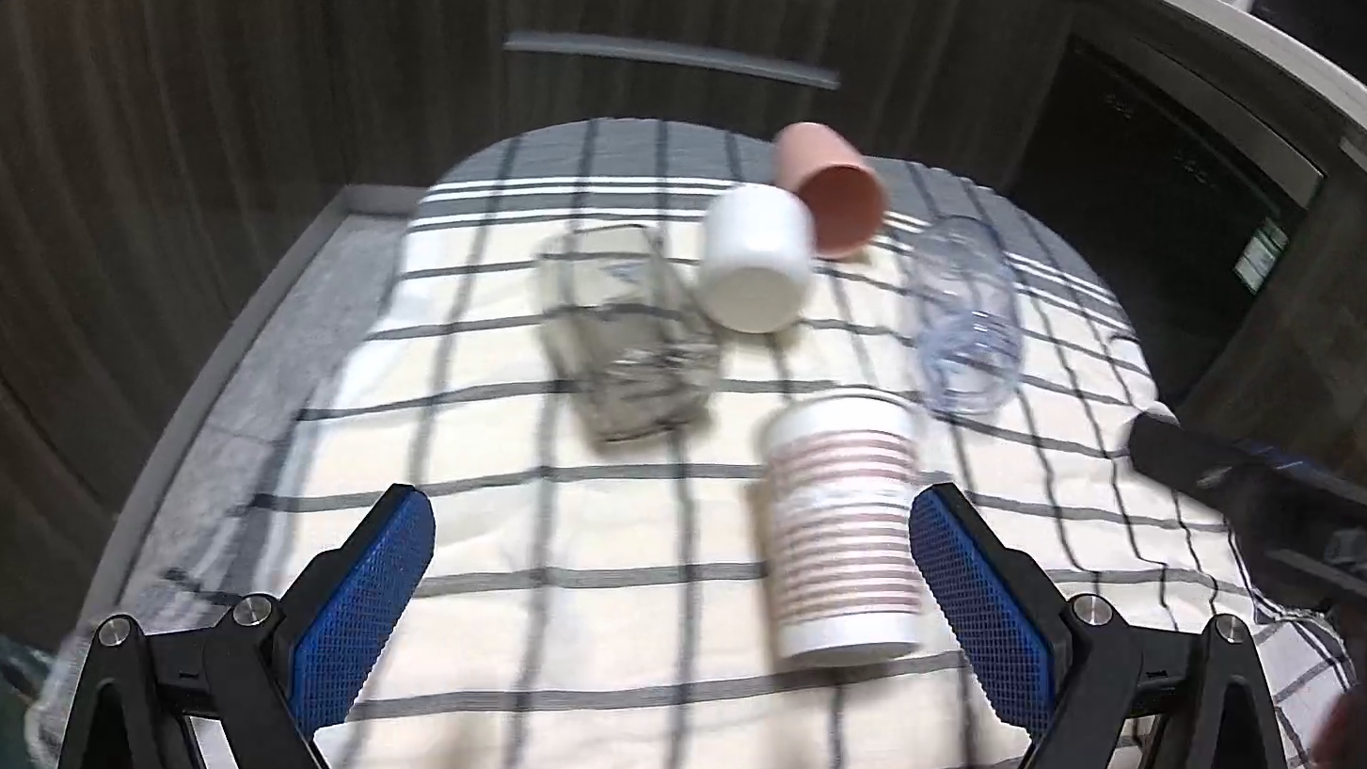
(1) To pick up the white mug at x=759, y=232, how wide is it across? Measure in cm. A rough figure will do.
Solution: 6
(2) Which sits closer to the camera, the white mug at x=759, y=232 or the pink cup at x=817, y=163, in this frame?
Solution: white mug
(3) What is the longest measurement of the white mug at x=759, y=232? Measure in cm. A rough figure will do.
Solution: 9
